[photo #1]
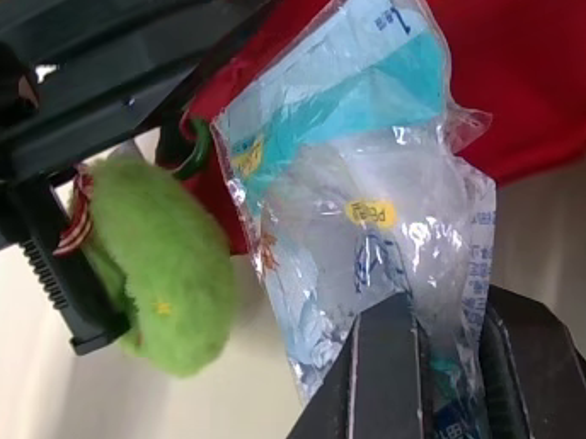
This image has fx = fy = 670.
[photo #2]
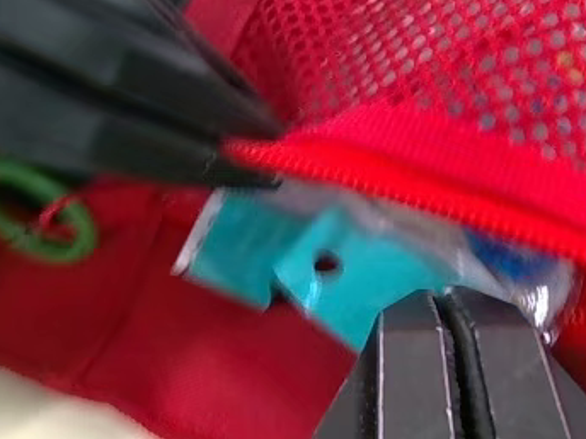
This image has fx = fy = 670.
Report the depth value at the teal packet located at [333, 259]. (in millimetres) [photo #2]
about 105mm
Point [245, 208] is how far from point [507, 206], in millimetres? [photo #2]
about 49mm
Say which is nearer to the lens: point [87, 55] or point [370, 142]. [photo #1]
point [370, 142]
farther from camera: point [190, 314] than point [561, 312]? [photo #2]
yes
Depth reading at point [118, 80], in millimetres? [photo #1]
about 135mm
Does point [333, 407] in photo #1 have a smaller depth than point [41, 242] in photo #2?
yes
